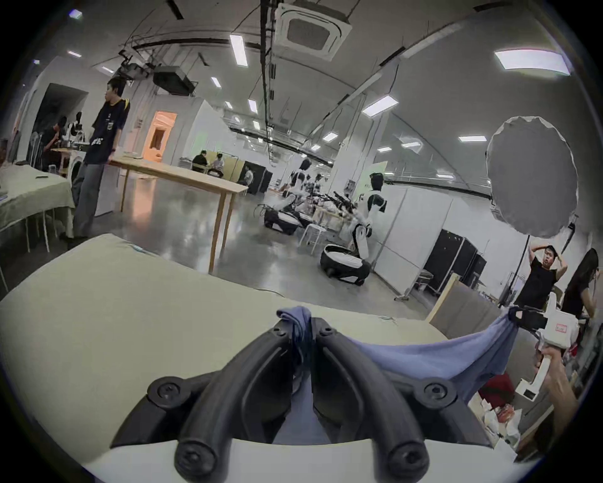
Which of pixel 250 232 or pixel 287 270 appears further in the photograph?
pixel 250 232

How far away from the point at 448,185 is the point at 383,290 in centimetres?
714.4

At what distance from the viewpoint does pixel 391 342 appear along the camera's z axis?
26.17 inches

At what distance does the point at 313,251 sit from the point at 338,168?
346.5cm

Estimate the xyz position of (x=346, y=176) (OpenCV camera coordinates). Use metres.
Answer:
(1.442, -2.097, 5.375)

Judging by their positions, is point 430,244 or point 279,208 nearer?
point 430,244

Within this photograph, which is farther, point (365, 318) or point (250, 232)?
point (250, 232)

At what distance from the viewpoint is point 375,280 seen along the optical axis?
2899 mm

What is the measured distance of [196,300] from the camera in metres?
0.52

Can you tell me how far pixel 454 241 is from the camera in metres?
3.03

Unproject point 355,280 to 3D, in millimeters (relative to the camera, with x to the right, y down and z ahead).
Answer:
(745, 523, 2342)

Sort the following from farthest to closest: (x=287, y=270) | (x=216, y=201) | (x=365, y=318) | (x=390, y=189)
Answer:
(x=216, y=201) > (x=390, y=189) > (x=287, y=270) > (x=365, y=318)

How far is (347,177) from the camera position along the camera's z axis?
5374 millimetres

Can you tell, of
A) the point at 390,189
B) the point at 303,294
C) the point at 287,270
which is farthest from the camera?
the point at 390,189

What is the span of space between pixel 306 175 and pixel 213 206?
2.23m

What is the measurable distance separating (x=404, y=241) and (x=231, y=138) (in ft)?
26.50

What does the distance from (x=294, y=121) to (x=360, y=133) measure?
419.3 centimetres

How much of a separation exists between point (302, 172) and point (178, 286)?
3.16 meters

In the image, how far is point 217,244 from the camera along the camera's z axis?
6.858 feet

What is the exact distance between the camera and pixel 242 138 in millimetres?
6994

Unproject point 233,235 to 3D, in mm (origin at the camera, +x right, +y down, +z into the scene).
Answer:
(-1029, -104, 2582)

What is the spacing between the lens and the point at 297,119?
24.574ft

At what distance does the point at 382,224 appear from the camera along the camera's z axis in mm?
3324
